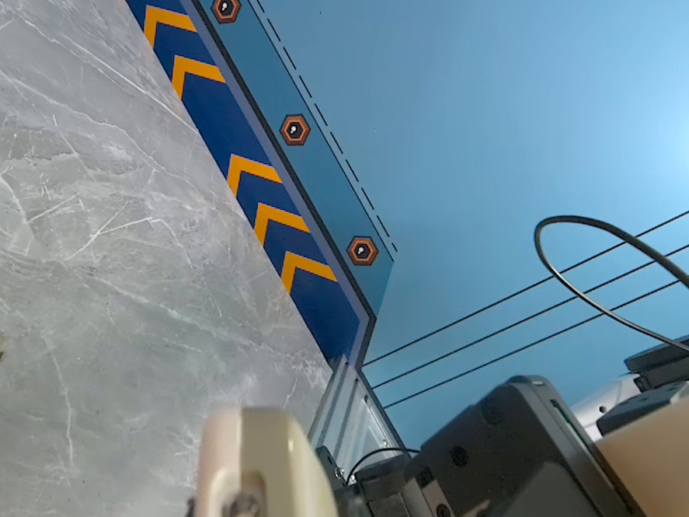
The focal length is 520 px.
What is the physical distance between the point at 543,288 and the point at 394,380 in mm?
253

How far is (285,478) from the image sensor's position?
75 mm

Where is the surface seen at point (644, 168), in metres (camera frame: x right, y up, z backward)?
(0.369, 0.109, -0.709)

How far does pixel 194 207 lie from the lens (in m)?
0.611

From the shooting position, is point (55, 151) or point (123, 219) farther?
point (123, 219)

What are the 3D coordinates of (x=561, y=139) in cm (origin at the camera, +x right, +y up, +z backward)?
(27.3, 14.7, -71.5)

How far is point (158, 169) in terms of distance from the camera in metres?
0.574

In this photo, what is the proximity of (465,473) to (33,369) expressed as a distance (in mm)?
287

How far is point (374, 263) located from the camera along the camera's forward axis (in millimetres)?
801

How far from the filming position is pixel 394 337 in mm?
828

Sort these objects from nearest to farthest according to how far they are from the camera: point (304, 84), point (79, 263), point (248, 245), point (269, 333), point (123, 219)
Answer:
point (79, 263), point (123, 219), point (269, 333), point (248, 245), point (304, 84)

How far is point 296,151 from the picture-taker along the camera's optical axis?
0.773 meters

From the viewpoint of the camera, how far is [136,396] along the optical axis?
1.325 ft

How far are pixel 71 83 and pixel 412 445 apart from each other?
0.695 meters

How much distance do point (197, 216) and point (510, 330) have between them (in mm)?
473

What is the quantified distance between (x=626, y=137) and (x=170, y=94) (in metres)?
0.592

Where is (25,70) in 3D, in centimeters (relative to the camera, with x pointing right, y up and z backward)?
(-29.5, 16.2, -43.7)

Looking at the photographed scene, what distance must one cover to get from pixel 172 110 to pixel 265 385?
35.5 cm

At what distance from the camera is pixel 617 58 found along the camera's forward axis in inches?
26.74

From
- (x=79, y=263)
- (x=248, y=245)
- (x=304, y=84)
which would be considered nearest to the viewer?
(x=79, y=263)

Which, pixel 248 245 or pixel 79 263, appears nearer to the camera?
pixel 79 263

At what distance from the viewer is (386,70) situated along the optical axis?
0.723 m

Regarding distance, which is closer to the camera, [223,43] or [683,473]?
[683,473]
